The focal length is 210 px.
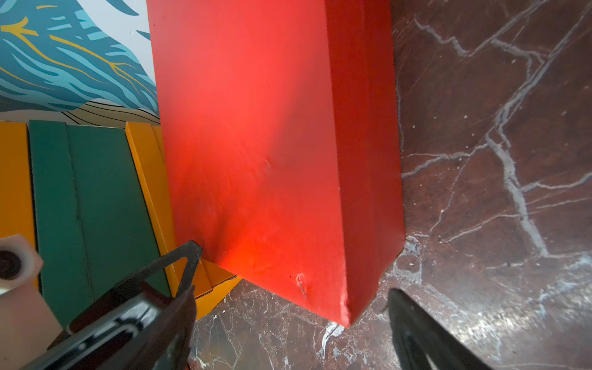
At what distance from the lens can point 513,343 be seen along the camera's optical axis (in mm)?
153

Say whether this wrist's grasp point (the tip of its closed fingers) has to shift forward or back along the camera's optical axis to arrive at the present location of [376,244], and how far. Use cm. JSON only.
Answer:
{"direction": "forward", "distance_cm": 4.4}

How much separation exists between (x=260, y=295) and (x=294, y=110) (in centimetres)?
33.1

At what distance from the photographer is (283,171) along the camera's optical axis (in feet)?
0.427

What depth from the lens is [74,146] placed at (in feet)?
1.100

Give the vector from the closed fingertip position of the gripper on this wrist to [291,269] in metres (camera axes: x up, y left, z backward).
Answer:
(-0.001, 0.000, -0.038)

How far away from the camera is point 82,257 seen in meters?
0.251

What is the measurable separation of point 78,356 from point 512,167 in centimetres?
27.4

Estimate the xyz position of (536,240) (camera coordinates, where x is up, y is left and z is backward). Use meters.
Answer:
(-0.037, -0.166, -0.141)

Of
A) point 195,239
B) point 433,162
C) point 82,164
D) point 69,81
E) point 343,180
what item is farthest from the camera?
point 69,81

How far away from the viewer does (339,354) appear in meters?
0.258

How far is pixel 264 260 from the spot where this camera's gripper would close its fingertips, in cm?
5.9

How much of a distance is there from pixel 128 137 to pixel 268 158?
396 millimetres

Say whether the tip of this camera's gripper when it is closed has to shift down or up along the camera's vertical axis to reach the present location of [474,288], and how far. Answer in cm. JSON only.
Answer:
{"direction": "down", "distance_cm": 2.8}

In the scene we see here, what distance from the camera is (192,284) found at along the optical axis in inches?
11.21

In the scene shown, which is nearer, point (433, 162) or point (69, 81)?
point (433, 162)

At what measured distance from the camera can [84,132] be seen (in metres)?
0.358

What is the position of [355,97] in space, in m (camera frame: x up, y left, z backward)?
(0.047, -0.038, -0.124)

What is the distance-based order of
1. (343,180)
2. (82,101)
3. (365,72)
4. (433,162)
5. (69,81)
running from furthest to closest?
(82,101), (69,81), (433,162), (365,72), (343,180)

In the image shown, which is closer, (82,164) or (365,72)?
(365,72)

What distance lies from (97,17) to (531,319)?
2.089 feet

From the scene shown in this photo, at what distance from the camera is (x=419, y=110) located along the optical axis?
7.06 inches

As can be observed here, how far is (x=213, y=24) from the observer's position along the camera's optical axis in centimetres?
16.6

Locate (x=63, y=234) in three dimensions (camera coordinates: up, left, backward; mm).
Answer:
(-60, 281, -257)

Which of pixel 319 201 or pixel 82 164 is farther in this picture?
pixel 82 164

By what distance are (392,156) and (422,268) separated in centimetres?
10.0

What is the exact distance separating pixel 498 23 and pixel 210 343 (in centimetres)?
69.8
